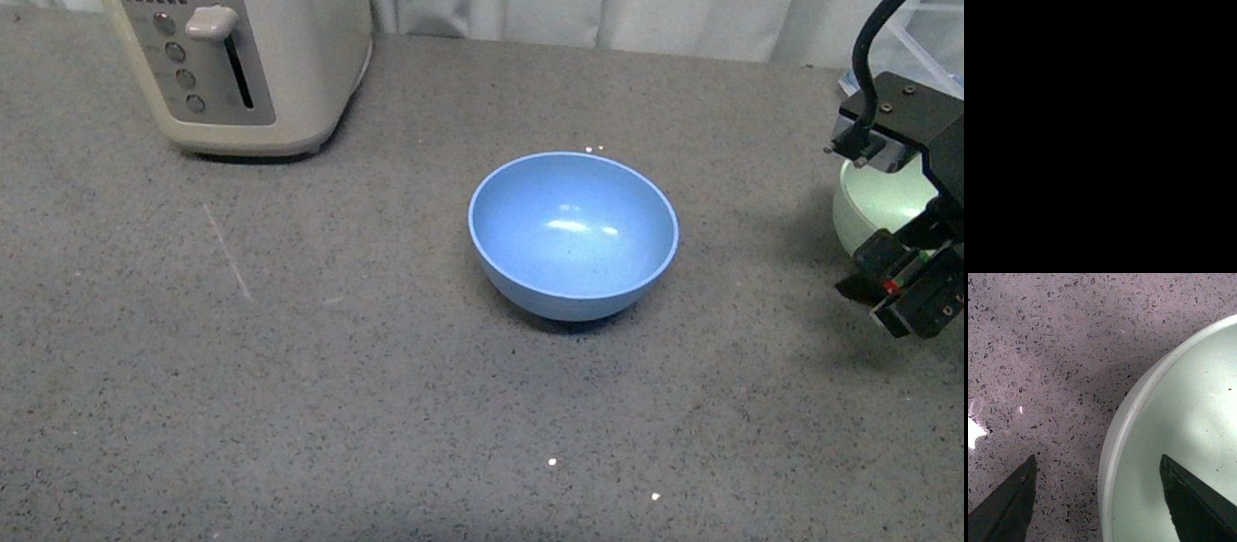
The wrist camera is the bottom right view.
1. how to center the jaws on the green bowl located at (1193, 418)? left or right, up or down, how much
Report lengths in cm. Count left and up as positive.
-6.1, 0.0
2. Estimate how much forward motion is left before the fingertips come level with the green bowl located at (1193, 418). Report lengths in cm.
3.5
